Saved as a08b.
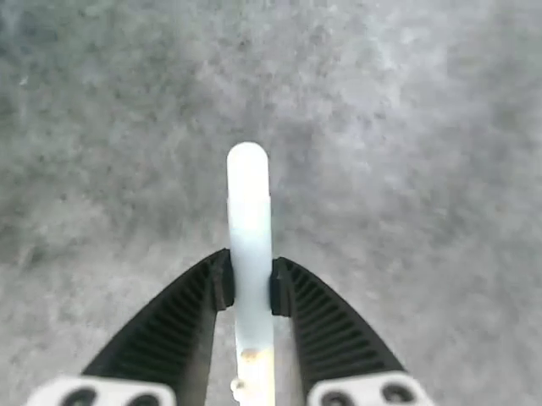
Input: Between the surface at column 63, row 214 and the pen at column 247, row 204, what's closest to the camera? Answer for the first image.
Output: the pen at column 247, row 204
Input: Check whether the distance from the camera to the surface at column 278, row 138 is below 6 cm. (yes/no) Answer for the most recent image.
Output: no
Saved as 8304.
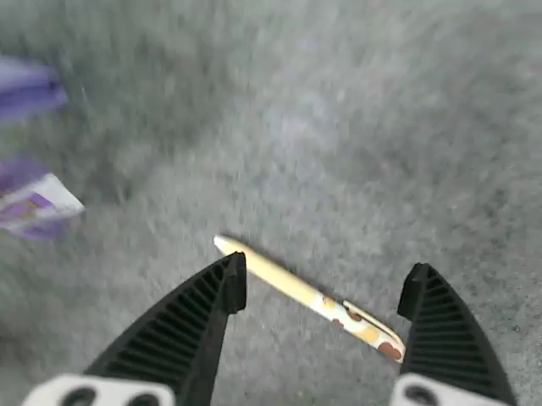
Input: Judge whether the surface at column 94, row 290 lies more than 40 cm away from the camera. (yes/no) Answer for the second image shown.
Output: no
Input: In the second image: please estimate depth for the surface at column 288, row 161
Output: 23.0 cm
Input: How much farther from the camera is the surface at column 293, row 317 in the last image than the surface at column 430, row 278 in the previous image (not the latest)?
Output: 7.4 cm
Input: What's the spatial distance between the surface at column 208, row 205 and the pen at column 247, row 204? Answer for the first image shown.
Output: 3.6 cm
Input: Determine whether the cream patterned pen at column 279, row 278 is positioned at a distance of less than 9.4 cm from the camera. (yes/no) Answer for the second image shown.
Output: no
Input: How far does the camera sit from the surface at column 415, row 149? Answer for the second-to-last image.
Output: 14.5 cm
